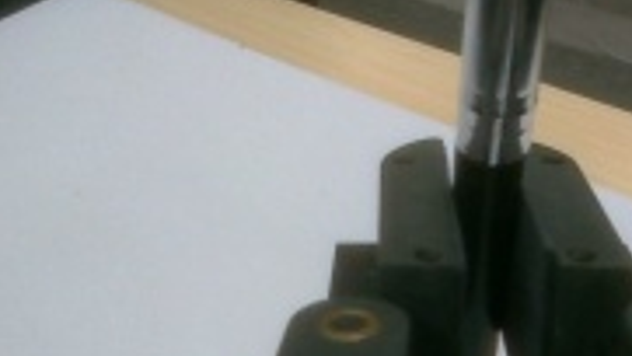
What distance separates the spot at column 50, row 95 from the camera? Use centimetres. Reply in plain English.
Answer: Along the camera's viewing axis, the spot at column 50, row 95 is 52.7 centimeters out.
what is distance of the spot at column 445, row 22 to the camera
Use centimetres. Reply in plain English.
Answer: The estimated depth of the spot at column 445, row 22 from the camera is 192.0 centimeters.
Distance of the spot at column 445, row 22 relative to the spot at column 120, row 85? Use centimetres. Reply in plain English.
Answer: The vector from the spot at column 120, row 85 to the spot at column 445, row 22 has a length of 150.7 centimeters.
